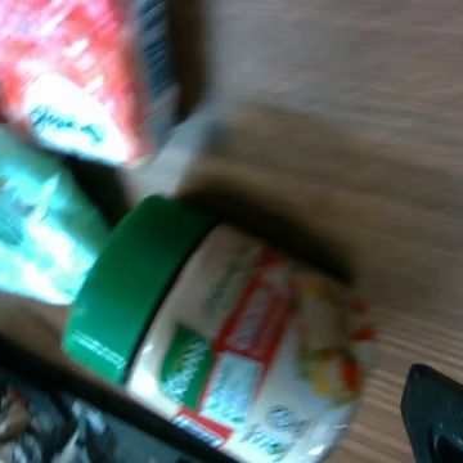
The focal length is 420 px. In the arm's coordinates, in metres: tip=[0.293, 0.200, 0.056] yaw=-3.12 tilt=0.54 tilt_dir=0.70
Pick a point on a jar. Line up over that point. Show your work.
Jar: pixel (229, 335)
Going straight down, the gripper lands at: (290, 205)
Error right in the image ≈ -0.001 m
Error up in the image ≈ -0.009 m
Image right, in the arm's axes = (cos(yaw), sin(yaw)) = (cos(-3.12), sin(-3.12)) = (-1.000, -0.022)
Image up, in the arm's axes = (-sin(yaw), cos(yaw)) = (0.022, -1.000)
Move = error right × image right + error up × image up = -0.001 × (-1.000, -0.022) + (-0.009) × (0.022, -1.000) = (0.001, 0.009) m
New position = tip + move = (0.293, 0.200) + (0.001, 0.009) = (0.294, 0.209) m
Distance to move = √(0.001² + 0.009²) = 0.009 m
Lined up before the move (within 0.02 m)? 0.009 < 0.02, so yes
